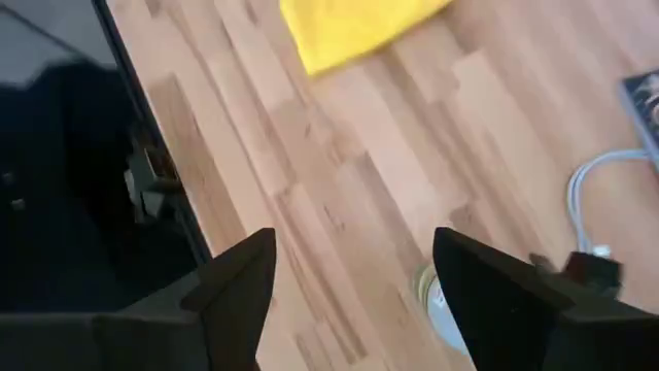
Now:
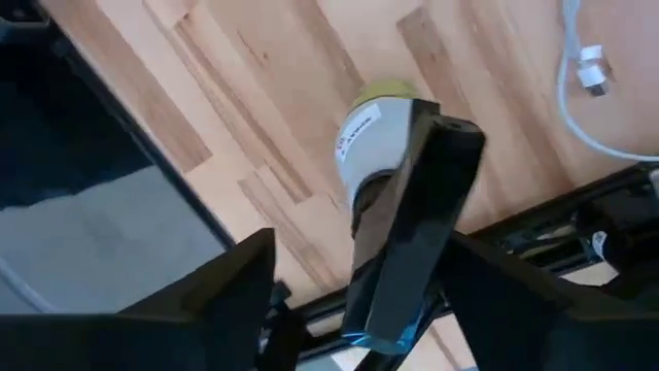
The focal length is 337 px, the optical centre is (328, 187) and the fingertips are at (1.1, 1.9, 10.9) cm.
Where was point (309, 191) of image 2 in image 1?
[364, 351]
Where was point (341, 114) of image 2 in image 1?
[402, 283]
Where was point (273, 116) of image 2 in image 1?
[342, 279]
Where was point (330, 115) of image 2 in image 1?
[391, 282]
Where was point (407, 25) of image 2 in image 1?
[456, 214]
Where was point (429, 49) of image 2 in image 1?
[475, 235]
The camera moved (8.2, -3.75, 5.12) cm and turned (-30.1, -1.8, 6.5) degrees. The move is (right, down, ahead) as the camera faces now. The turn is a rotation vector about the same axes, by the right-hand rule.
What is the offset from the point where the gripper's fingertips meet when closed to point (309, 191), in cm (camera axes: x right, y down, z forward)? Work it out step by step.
Match in image 1: (364, 351)
Lens distortion: small
Without the rotation = (364, 351) rotated by (30.1, 1.8, -6.5) degrees = (378, 158)
Disparity in x = 378 - 309 = 69 px
Pixels from centre = 378 - 328 = 50 px
Depth = (focal length * move right - pixels from centre * move ahead) / disparity = (337 * 8.2 - 50 * 5.12) / 69 = (2763.4 - 256) / 69 = 2507.4 / 69 = 36.3 cm
Right of the camera = (x - centre x) * depth / focal length = (309 - 328) * 36.3 / 337 = -2.0 cm
Down from the camera = (y - centre y) * depth / focal length = (191 - 187) * 36.3 / 337 = 0.4 cm
Offset = (right, down, depth) - fingertips = (-2.0, 0.4, 36.3) - (1.1, 1.9, 10.9) = (-3.1, -1.5, 25.4) cm
If I closed now, would that point be between the fingertips? no
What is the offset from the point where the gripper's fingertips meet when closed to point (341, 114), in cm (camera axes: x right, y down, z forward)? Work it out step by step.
Match in image 1: (402, 283)
Lens distortion: small
Without the rotation = (402, 283) rotated by (30.1, 1.8, -6.5) degrees = (413, 92)
Disparity in x = 413 - 341 = 72 px
Pixels from centre = 413 - 328 = 85 px
Depth = (focal length * move right - pixels from centre * move ahead) / disparity = (337 * 8.2 - 85 * 5.12) / 72 = (2763.4 - 435.2) / 72 = 2328.2 / 72 = 32.3 cm
Right of the camera = (x - centre x) * depth / focal length = (341 - 328) * 32.3 / 337 = 1.2 cm
Down from the camera = (y - centre y) * depth / focal length = (114 - 187) * 32.3 / 337 = -7.0 cm
Offset = (right, down, depth) - fingertips = (1.2, -7.0, 32.3) - (1.1, 1.9, 10.9) = (0.1, -8.9, 21.4) cm
If I closed now, would that point be between the fingertips? no
